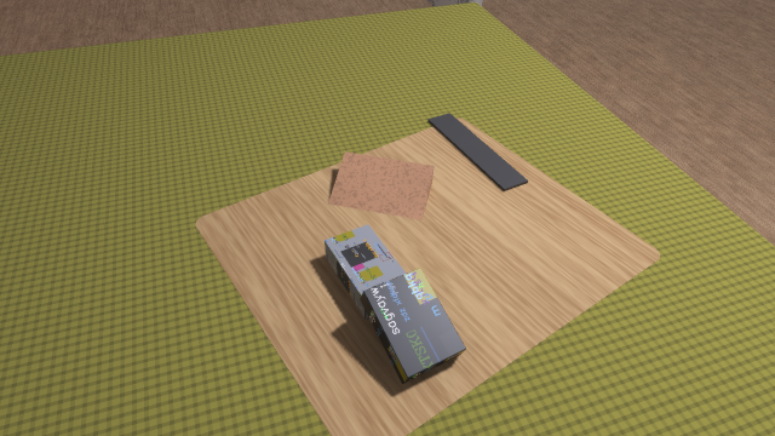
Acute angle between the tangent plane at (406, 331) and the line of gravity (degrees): 70 degrees
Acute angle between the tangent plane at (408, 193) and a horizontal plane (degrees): 20 degrees
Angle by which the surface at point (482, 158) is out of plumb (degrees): 89 degrees
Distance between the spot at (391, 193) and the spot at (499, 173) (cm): 12.2 cm
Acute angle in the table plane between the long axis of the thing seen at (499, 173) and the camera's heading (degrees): 30 degrees
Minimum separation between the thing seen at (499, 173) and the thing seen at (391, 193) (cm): 5.8 cm
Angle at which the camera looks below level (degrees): 42 degrees
